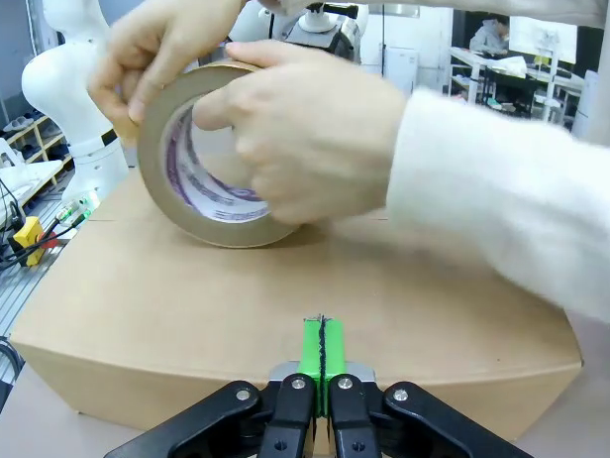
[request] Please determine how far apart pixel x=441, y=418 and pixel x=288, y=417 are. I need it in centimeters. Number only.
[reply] 4.1
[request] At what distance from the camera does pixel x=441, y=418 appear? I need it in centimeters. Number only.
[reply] 8.2
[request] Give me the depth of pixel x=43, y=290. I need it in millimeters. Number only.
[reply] 202
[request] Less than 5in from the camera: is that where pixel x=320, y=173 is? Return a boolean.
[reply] false
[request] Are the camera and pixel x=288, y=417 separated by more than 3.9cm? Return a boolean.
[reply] true
